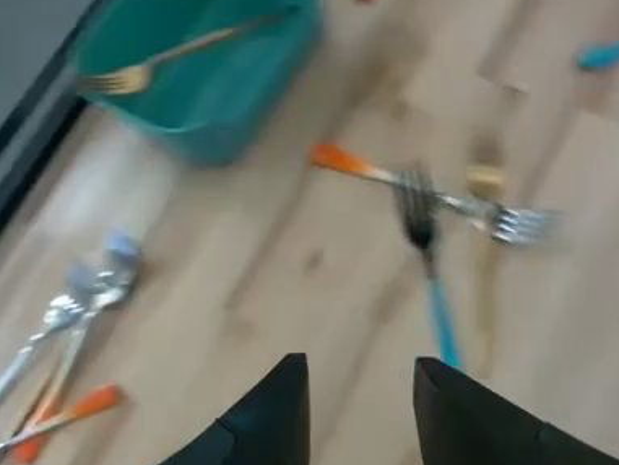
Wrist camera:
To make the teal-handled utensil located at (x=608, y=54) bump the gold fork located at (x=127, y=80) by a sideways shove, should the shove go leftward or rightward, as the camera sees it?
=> leftward
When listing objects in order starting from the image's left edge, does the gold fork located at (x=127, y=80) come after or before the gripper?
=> before
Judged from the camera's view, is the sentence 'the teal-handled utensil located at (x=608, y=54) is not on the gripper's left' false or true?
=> true
